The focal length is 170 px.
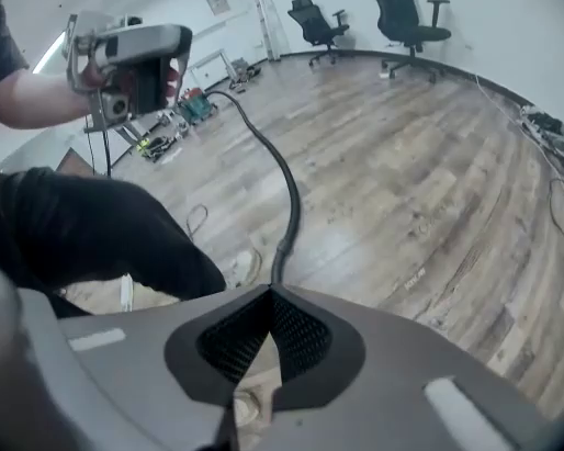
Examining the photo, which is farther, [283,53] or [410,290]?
[283,53]

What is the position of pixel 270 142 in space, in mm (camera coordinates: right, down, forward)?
(-72, -548, 1005)

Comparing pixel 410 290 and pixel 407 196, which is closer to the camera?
pixel 410 290

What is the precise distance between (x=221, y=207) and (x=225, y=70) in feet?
15.56

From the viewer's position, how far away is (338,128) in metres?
0.86

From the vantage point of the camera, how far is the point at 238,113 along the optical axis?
151.4 cm

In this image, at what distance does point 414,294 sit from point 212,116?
2.52 m

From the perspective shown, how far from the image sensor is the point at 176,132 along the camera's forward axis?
2005 mm

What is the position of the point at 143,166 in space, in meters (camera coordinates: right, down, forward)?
(-2.031, -0.819, 1.864)

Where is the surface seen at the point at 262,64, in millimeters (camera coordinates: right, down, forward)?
(-427, -4083, 3061)

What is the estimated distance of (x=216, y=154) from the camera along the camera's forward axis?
118.3cm

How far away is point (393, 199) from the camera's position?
56.8 cm

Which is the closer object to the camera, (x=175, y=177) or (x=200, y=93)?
(x=175, y=177)

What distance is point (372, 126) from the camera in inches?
30.89

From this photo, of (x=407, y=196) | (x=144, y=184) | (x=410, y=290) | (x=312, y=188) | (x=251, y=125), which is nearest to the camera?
(x=410, y=290)

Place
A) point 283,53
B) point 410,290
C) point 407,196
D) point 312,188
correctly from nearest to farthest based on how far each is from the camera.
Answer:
point 410,290 → point 407,196 → point 312,188 → point 283,53

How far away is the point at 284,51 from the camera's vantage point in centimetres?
257.5

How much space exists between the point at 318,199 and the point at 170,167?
1.56m

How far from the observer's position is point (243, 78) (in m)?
2.27

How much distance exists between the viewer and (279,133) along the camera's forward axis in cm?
103.2

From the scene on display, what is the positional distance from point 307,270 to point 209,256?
45.4cm

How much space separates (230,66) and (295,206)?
3.48m

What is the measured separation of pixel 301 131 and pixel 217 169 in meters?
0.63
